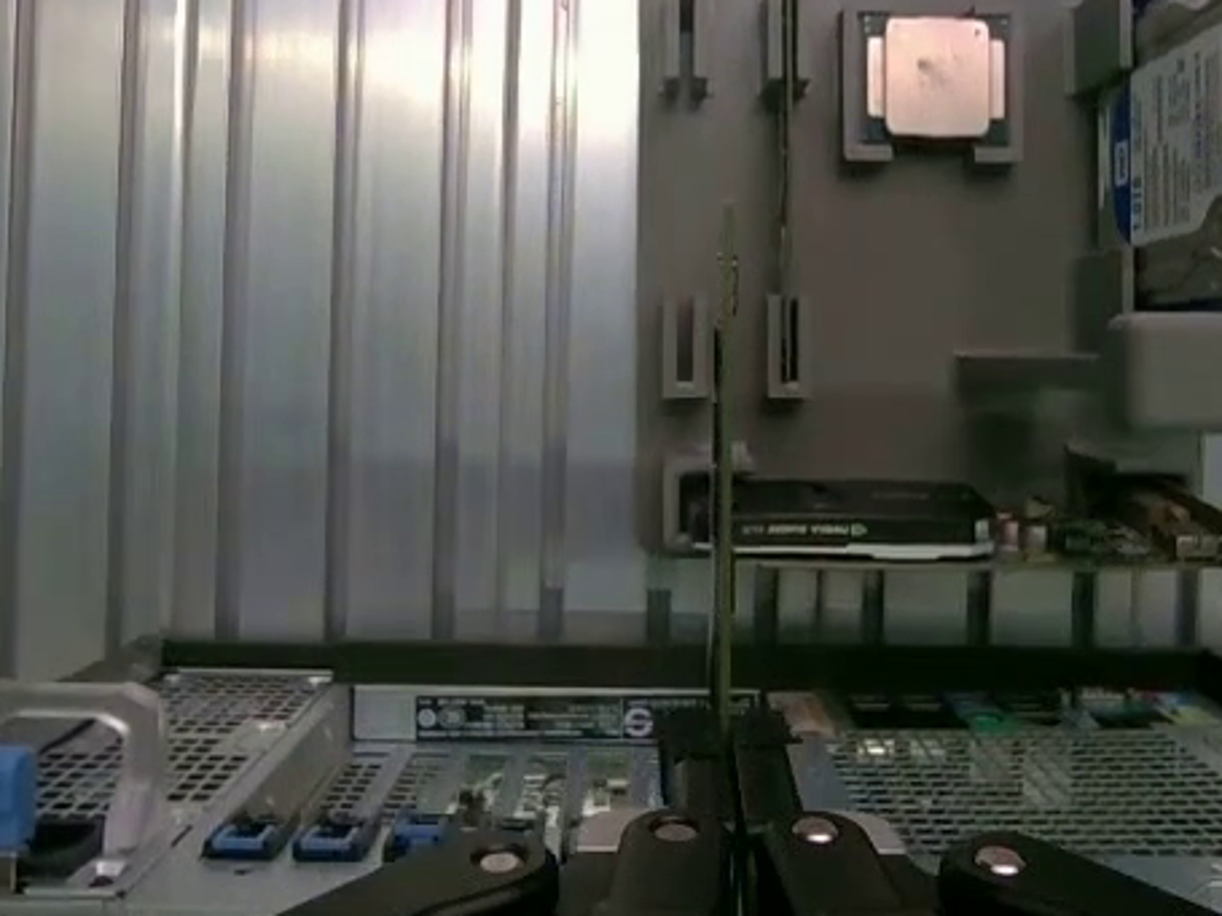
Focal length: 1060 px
Operator: how wide would u say the square silver processor at (933, 68) is
I need it in cm.
Robot: The width across the square silver processor at (933, 68) works out to 4.8 centimeters.
Operator: Work out how far the square silver processor at (933, 68) is from the camera's viewpoint. I need it in cm.
Robot: Measured from the camera, the square silver processor at (933, 68) is 37.6 centimeters away.
